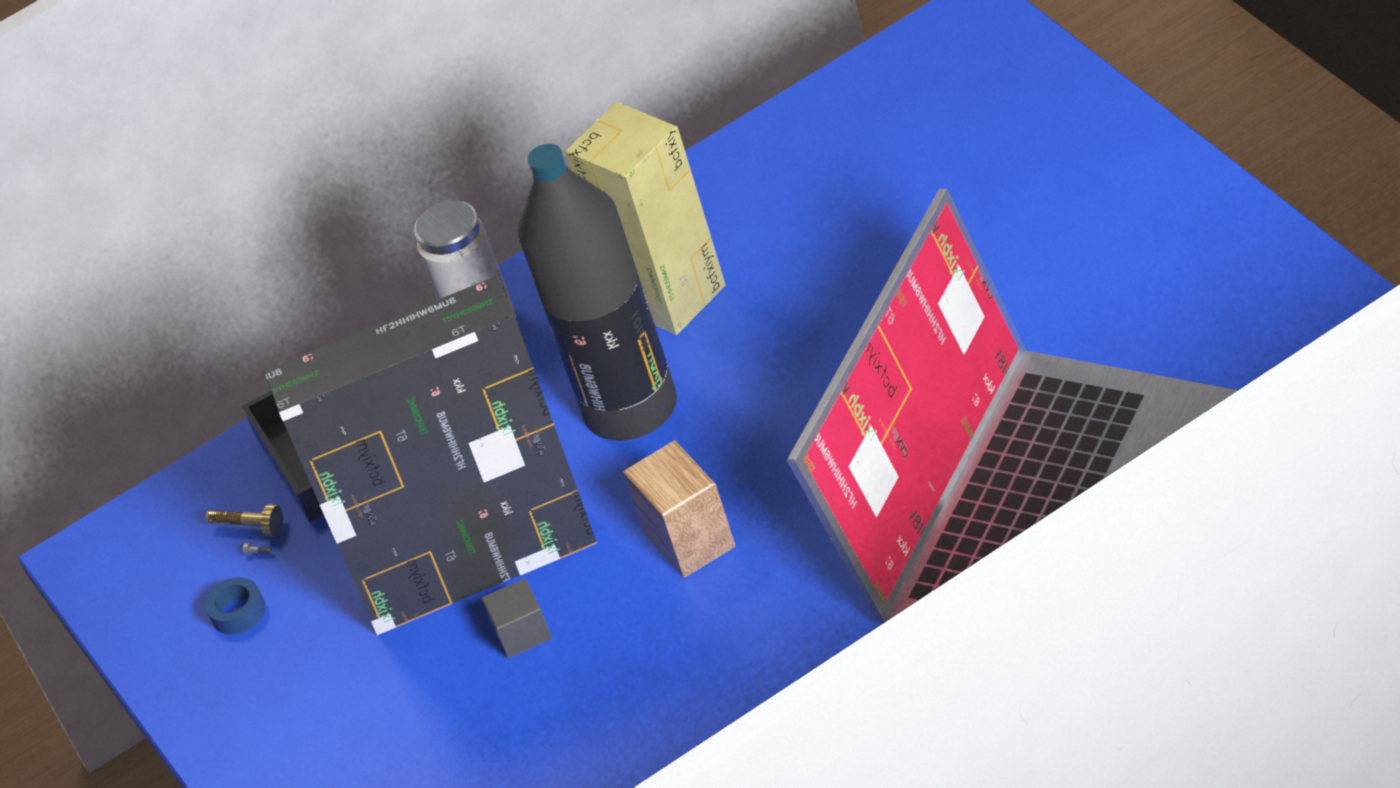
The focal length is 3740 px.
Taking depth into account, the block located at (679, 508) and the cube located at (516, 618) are 0.17 meters apart.
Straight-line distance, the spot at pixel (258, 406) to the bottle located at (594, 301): 0.39 meters.
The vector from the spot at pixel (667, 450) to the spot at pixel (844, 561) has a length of 0.21 meters.
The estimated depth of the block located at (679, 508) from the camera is 3.16 meters.
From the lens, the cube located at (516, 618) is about 3.17 meters away.
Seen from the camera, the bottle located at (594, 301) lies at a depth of 3.22 meters.
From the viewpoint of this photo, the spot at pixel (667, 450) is 3.20 meters away.
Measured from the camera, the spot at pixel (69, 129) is 3.60 meters away.
